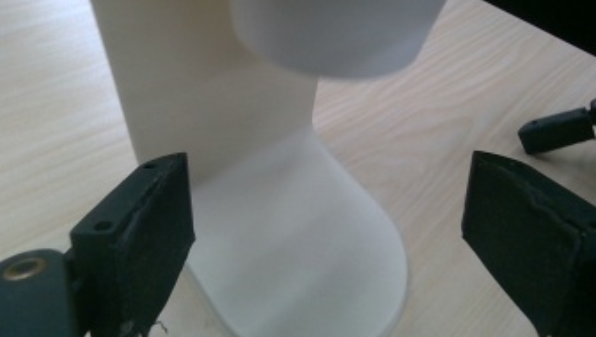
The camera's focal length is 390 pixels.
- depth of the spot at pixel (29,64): 273 mm
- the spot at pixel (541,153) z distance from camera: 274 mm
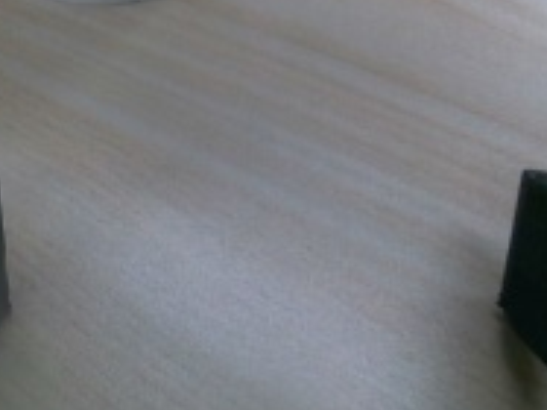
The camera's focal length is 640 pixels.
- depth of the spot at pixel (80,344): 102 mm
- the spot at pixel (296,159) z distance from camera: 121 mm
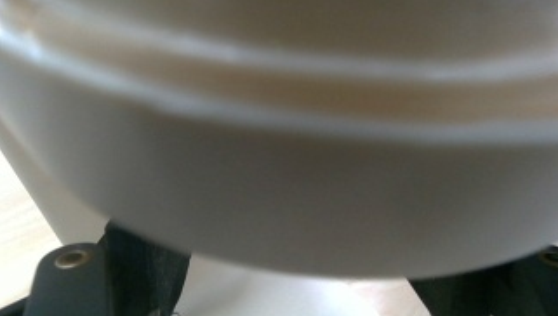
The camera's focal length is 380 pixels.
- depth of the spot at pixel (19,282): 208 mm
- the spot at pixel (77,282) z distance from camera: 59 mm
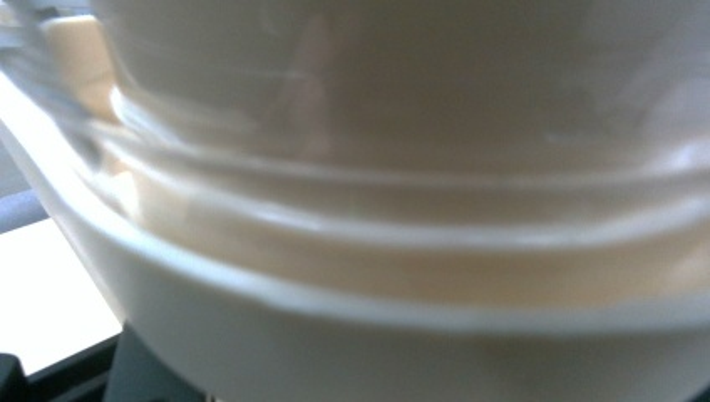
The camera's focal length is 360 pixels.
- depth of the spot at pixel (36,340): 240 mm
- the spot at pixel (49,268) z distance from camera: 297 mm
